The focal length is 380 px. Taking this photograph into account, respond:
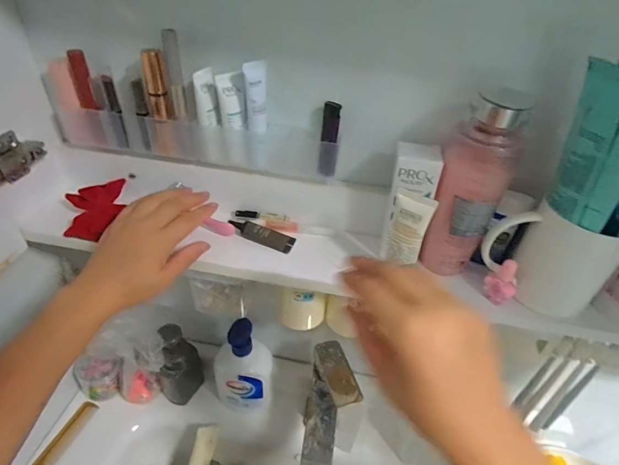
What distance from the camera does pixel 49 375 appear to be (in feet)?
1.062

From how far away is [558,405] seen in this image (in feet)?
1.588

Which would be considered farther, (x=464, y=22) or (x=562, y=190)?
(x=464, y=22)

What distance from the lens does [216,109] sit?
0.393 metres

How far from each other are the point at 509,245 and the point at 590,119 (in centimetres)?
15.3

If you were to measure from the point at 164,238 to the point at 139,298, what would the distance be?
0.062 m

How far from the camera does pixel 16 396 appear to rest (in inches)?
12.10

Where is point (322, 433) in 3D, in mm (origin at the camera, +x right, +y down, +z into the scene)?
(18, 265, 499)

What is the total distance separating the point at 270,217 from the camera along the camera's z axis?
456mm

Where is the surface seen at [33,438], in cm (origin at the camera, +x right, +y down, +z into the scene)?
(-41.8, 31.2, 57.2)

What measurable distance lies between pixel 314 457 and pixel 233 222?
1.050 feet

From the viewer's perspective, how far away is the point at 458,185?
1.149 feet

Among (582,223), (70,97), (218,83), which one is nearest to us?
(582,223)

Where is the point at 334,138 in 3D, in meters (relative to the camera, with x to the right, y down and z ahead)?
(0.026, -0.099, 0.395)

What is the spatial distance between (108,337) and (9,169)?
0.232m

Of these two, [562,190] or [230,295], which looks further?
[230,295]

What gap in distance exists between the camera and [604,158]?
0.282 meters

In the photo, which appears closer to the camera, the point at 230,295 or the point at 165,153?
the point at 165,153

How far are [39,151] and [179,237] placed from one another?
20.0 cm

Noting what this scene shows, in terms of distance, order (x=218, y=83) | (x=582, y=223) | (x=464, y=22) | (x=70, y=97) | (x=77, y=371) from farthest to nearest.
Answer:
(x=77, y=371), (x=464, y=22), (x=70, y=97), (x=218, y=83), (x=582, y=223)

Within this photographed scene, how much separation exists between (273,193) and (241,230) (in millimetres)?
61

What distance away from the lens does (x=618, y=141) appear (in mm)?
269

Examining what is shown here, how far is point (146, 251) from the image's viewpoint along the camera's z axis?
1.135ft
